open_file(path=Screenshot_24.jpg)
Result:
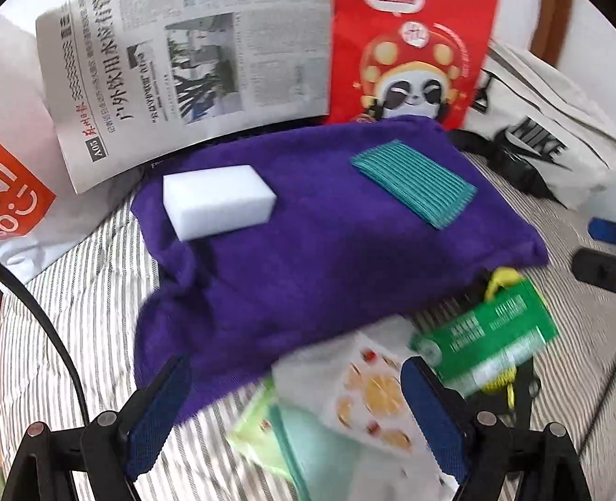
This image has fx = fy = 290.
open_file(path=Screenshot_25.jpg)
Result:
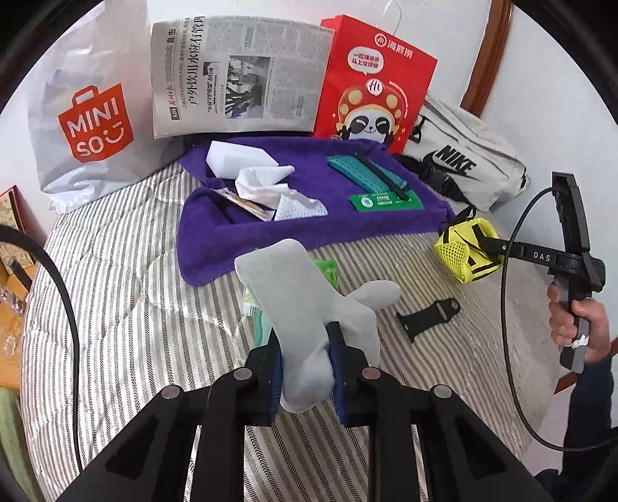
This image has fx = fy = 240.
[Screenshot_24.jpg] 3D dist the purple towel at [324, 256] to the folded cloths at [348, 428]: 13.9 cm
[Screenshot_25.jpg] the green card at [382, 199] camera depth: 31.4 cm
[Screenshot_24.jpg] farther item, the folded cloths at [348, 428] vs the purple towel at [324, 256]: The purple towel
